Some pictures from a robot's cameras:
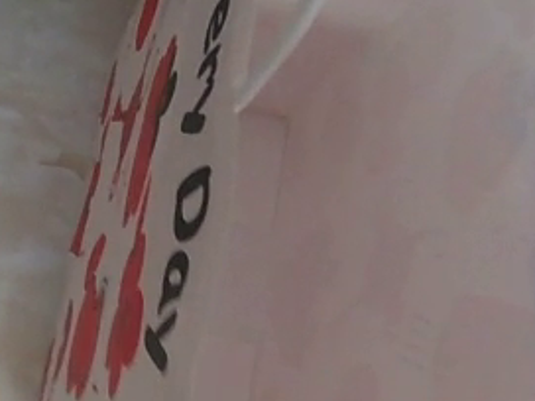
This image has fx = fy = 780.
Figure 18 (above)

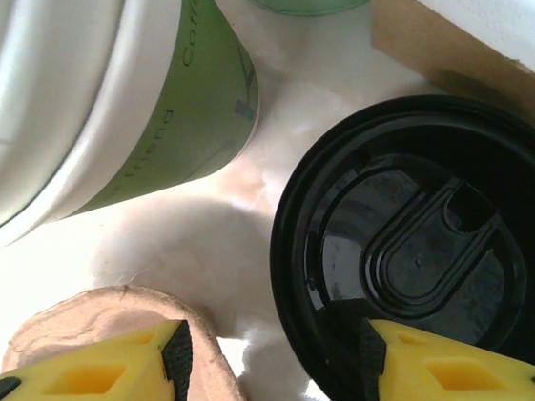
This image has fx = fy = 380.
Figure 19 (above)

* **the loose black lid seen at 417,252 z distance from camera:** 126 mm
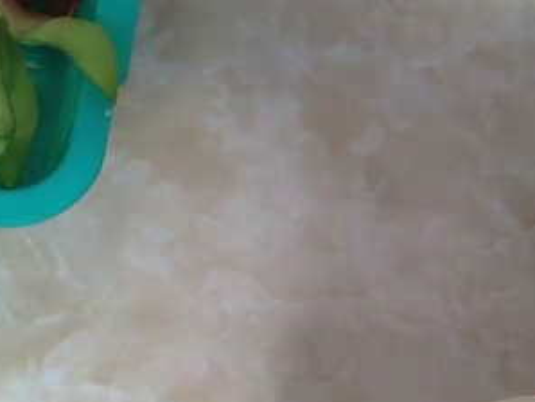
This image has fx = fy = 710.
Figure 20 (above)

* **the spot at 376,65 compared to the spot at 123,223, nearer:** the spot at 123,223
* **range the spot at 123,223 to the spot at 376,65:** 177 mm
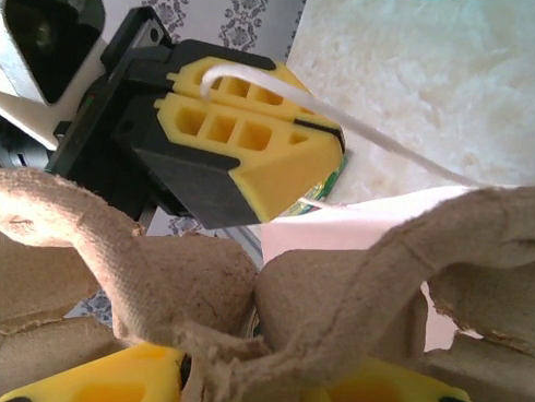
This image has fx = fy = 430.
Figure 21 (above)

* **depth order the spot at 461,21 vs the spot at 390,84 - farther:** the spot at 390,84
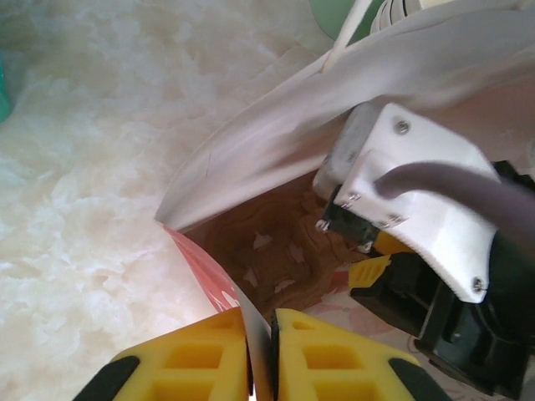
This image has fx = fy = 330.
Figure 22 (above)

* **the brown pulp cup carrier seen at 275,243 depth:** 322 mm
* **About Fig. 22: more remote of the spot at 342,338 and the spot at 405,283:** the spot at 405,283
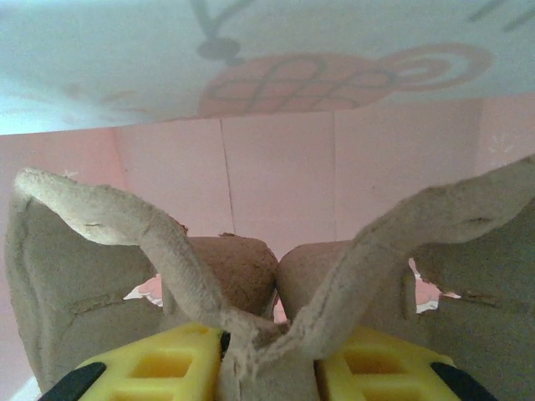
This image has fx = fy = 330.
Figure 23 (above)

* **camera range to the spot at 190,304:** 68 mm
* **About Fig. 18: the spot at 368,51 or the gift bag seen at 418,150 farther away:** the spot at 368,51
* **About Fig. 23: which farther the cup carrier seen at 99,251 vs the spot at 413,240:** the cup carrier seen at 99,251
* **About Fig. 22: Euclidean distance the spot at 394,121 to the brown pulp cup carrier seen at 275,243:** 213 mm
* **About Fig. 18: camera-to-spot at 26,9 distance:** 420 mm
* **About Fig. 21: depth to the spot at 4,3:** 102 mm
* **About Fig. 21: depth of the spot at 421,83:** 491 mm
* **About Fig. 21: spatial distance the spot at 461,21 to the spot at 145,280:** 490 mm
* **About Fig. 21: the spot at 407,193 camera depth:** 498 mm
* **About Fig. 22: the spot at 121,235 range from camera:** 312 mm
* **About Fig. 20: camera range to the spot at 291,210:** 386 mm
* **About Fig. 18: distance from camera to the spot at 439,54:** 317 mm
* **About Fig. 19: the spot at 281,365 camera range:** 168 mm
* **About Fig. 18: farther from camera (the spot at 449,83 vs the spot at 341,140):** the spot at 341,140
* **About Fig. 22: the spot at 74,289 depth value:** 298 mm
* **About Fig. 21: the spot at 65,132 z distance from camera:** 151 mm
